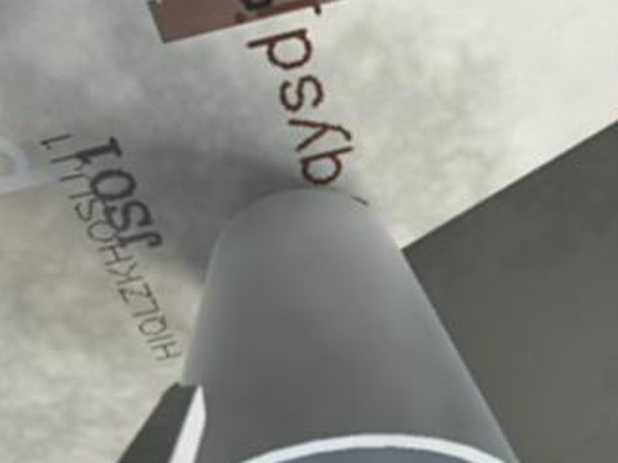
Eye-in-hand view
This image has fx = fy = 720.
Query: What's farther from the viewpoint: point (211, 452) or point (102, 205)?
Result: point (102, 205)
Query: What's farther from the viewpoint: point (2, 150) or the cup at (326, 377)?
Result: point (2, 150)
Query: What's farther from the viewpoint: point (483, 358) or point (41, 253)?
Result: point (483, 358)
